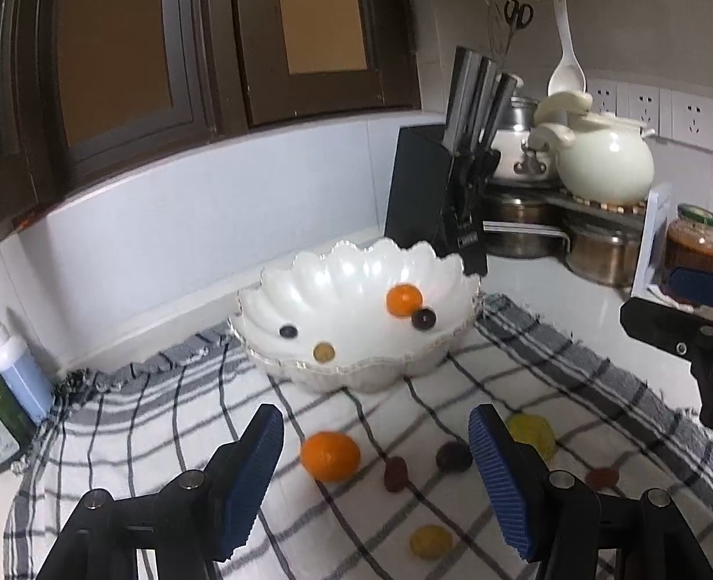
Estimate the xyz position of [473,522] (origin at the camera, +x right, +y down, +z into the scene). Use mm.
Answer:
(82, 165, 205)

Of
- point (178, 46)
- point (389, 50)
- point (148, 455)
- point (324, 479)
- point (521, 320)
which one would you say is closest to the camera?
point (324, 479)

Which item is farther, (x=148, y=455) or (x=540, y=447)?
(x=148, y=455)

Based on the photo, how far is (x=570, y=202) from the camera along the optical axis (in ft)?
1.438

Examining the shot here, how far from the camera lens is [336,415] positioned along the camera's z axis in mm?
324

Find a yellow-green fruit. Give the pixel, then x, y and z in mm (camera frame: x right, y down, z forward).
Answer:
[532,430], at (130, 102, 225)

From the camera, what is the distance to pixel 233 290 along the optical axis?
0.505 m

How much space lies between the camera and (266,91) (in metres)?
0.498

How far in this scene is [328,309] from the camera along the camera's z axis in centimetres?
48.7

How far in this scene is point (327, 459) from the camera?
24.4 centimetres

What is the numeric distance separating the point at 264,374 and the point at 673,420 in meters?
0.447

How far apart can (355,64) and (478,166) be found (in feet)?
1.176

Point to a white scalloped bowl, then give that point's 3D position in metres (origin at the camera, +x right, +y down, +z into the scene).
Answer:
(322, 284), at (-0.048, -0.008, 0.506)

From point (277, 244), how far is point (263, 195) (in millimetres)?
81

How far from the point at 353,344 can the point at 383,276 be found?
0.134m

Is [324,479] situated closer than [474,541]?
No

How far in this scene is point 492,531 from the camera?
19.5cm

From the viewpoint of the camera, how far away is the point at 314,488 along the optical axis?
0.832ft

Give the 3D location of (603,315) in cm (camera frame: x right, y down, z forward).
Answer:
(33.5, 2.8, 39.9)
